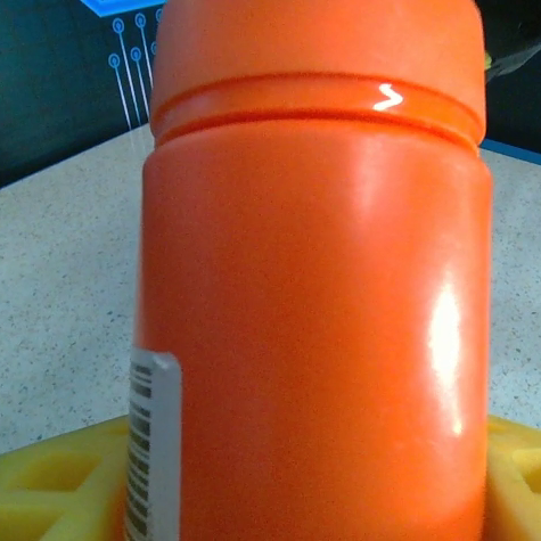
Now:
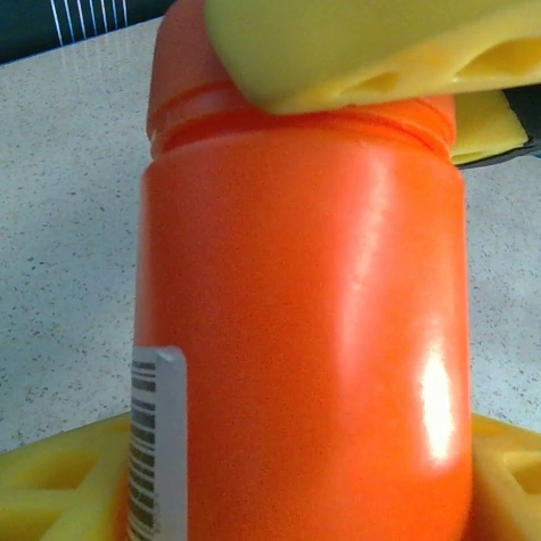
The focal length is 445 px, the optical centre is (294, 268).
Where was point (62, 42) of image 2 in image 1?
[130, 127]
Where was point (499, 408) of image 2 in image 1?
out of view
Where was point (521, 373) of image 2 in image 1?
out of view
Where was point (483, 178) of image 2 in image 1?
[532, 205]
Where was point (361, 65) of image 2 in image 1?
moved
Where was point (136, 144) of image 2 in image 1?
hidden
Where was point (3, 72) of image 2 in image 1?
[84, 157]
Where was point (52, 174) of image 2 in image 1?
[126, 239]
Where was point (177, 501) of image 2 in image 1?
moved
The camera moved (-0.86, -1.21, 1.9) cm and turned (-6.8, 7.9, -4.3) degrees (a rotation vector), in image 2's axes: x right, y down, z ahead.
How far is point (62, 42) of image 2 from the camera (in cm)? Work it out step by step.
Same point in image 1: (130, 127)
Lens distortion: small
Without the rotation = (130, 127) rotated by (6.8, -7.9, 4.3) degrees = (60, 39)
Parallax in y = 39 − 42 = -3 px, too small to triangulate
Depth ≈ 56.4 cm
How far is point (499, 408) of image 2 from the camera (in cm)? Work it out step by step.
Same point in image 1: out of view, so can't triangulate
Depth ≈ 31.2 cm
